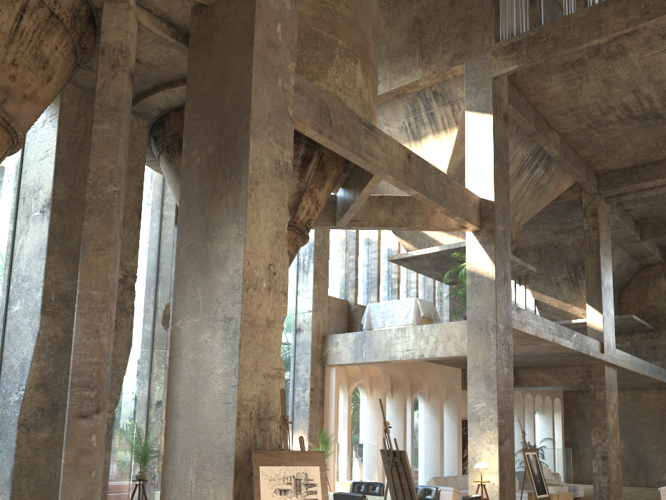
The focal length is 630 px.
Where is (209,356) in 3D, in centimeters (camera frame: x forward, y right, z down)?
(609, -120, 104)

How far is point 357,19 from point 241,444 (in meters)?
7.03

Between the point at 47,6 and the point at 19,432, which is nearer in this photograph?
the point at 47,6

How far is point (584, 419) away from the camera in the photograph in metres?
25.7

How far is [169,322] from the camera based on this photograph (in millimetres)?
11894

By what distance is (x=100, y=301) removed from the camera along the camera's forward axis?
6454mm

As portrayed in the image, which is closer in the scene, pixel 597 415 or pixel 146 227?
pixel 597 415

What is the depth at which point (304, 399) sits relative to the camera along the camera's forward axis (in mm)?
14165

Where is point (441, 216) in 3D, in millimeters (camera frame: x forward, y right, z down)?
(12401, 2106, -632)

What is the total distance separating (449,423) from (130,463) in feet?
86.1

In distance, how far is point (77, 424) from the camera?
6.08 meters

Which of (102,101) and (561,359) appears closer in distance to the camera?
(102,101)

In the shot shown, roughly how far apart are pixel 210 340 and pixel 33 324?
10.8 ft

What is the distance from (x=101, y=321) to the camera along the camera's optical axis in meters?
6.40

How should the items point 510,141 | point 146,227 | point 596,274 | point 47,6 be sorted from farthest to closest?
1. point 146,227
2. point 596,274
3. point 510,141
4. point 47,6

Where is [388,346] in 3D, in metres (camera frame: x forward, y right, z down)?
(13.53, 1.21, 2.09)

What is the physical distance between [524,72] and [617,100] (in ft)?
8.63

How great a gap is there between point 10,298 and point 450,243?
10.2 meters

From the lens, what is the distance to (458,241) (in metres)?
15.6

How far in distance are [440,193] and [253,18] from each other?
534 centimetres

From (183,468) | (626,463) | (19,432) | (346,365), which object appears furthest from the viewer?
(626,463)

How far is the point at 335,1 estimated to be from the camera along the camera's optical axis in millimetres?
9833

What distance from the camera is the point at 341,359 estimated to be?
1426 cm
